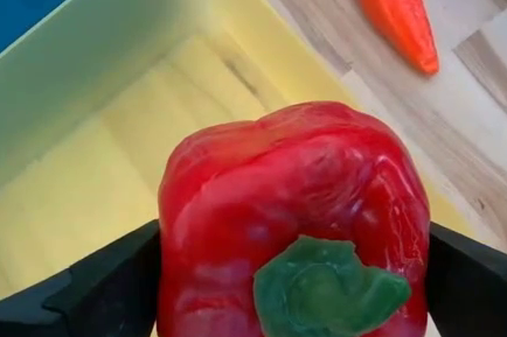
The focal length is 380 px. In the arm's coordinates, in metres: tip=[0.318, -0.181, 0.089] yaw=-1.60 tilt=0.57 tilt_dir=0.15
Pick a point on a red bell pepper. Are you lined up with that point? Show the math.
Red bell pepper: at (293, 237)
Spot straight below the gripper: (288, 236)
Gap right in the picture ≈ 0.002 m
Gap up in the picture ≈ -0.002 m
Picture right, in the arm's axes = (cos(yaw), sin(yaw)) = (cos(-1.60), sin(-1.60)) = (-0.029, -1.000)
Picture up, in the arm's axes = (-sin(yaw), cos(yaw)) = (1.000, -0.029)
Move = gap right × picture right + gap up × picture up = 0.002 × (-0.029, -1.000) + (-0.002) × (1.000, -0.029) = (-0.002, -0.002) m
Target = tip + move = (0.318, -0.181) + (-0.002, -0.002) = (0.316, -0.183) m
Distance to move = √((-0.002)² + (-0.002)²) = 0.003 m
Lined up (within 0.02 m)? 0.003 < 0.02, so yes
